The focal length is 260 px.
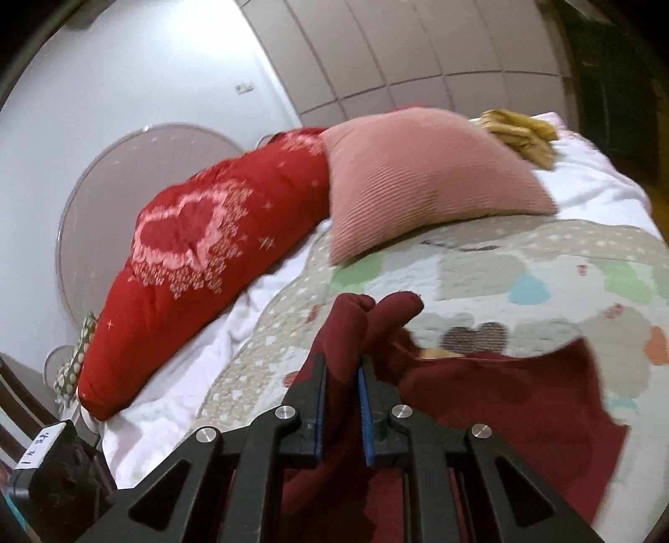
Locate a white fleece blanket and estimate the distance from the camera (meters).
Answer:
[176, 376], 0.397 meters

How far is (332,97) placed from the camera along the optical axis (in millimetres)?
1571

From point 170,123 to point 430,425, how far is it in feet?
5.560

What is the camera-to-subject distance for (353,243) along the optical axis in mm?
375

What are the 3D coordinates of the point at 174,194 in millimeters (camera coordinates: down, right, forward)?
(-288, -456, 585)

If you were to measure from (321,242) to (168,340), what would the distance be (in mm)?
352

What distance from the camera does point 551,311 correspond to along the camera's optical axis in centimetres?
22.1

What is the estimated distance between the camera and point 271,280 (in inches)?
18.87

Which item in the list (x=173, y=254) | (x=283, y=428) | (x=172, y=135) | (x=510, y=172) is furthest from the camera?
(x=172, y=135)

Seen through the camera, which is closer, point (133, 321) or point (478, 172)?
point (478, 172)

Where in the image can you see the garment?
(481,397)

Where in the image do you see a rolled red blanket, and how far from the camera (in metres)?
(201, 267), 0.429 metres

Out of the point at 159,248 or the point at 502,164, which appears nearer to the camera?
the point at 502,164

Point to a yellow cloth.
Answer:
(519, 134)

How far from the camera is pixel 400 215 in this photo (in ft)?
1.165

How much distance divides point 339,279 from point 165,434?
15.09 inches

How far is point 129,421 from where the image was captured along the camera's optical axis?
0.334 meters

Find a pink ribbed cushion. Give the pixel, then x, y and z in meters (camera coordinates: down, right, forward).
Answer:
[418,184], at (-0.161, 0.119, 0.334)

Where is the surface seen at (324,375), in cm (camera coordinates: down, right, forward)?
(3.1, -0.4, 9.7)

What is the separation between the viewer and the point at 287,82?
5.082 feet

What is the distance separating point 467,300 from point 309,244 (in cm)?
35.2

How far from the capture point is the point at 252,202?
0.486 meters
